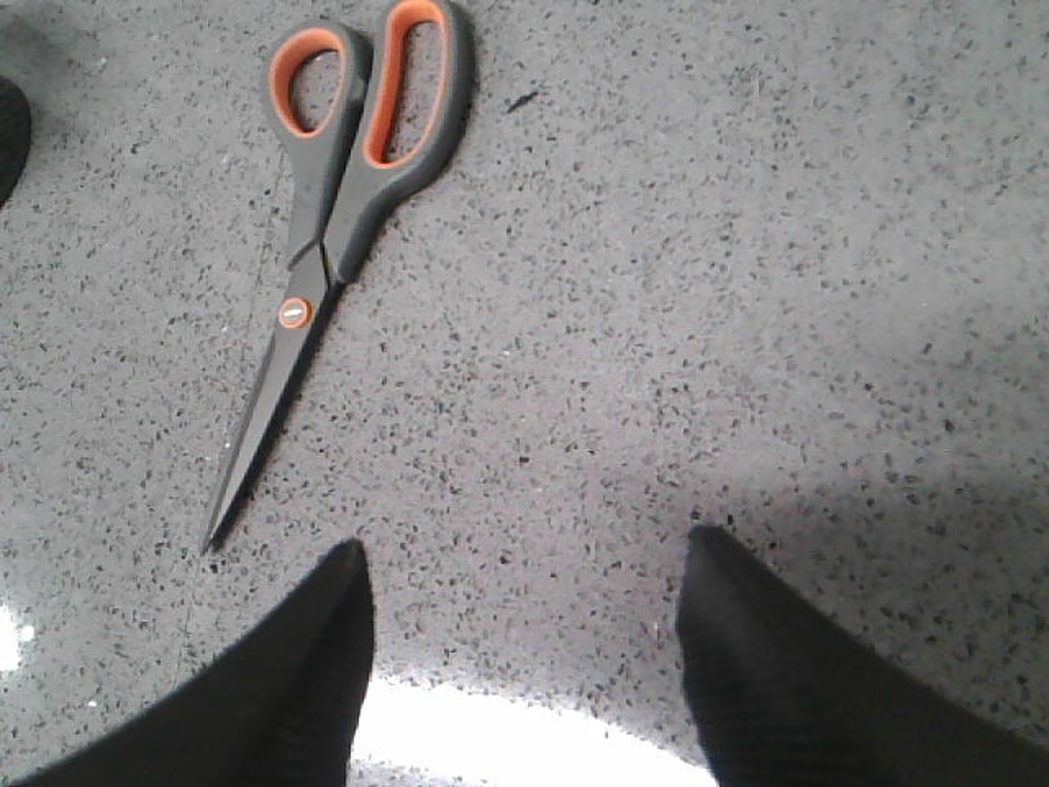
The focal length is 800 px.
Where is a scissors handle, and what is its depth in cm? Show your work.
Location: (377, 184)
Edges: (360, 132), (450, 156)
Apparent size = √((450 − 360)² + (156 − 132)²) = 93 px
True size ≈ 3.3 cm
Depth = focal length × true size / apparent size = 800 × 3.3 / 93 = 28.4 cm
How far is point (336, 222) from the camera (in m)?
0.266
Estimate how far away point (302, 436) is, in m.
0.260
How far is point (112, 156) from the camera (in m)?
0.318
